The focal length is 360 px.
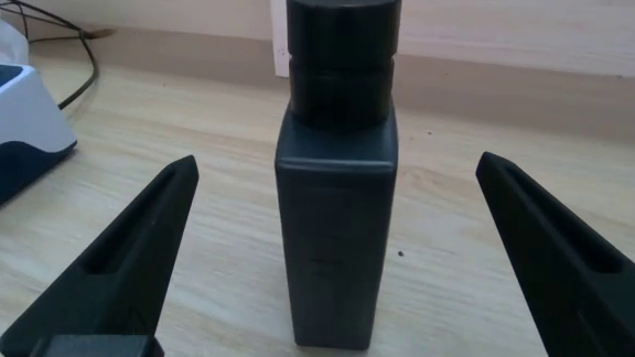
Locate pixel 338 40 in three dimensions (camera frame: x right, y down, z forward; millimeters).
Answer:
(5, -33, 86)

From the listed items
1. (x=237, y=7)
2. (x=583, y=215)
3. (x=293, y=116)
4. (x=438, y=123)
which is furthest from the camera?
(x=237, y=7)

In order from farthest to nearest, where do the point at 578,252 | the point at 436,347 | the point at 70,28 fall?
the point at 70,28 > the point at 436,347 > the point at 578,252

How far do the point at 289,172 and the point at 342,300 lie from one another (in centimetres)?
6.0

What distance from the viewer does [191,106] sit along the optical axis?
330mm

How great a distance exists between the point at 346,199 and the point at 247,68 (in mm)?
331

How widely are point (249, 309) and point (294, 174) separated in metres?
0.102

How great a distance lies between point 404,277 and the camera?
0.181 metres

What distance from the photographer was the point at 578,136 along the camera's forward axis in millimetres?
270

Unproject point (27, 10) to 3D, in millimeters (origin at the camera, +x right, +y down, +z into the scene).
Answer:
(-475, -276, 587)

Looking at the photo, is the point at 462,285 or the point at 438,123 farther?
the point at 438,123

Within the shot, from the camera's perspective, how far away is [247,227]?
21.1cm

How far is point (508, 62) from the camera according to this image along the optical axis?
1.209 feet

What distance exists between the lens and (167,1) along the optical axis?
488 millimetres

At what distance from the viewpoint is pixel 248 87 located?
356mm

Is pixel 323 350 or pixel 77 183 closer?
pixel 323 350

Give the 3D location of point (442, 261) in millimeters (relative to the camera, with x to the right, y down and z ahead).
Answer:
(65, 43, 188)

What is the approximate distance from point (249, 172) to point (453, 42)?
266 millimetres

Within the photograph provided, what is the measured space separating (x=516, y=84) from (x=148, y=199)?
1.132 feet

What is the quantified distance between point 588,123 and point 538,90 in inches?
2.27

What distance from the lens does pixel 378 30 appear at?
86 millimetres

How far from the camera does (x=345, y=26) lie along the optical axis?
8.4 cm

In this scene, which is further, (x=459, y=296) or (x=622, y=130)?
(x=622, y=130)
